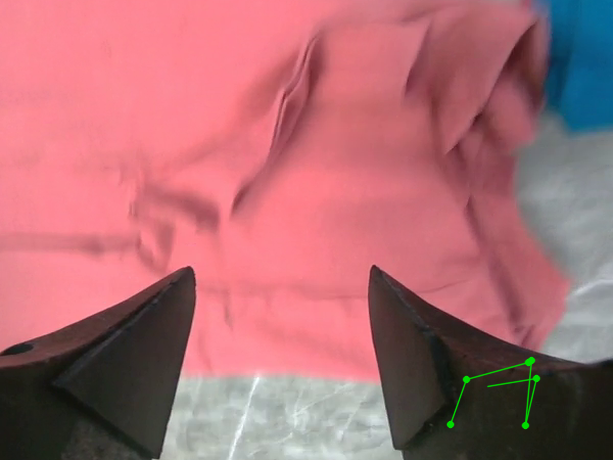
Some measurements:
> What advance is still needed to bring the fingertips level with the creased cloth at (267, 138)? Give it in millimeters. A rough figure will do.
Roughly 108mm.
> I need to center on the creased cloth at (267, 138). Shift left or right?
Left.
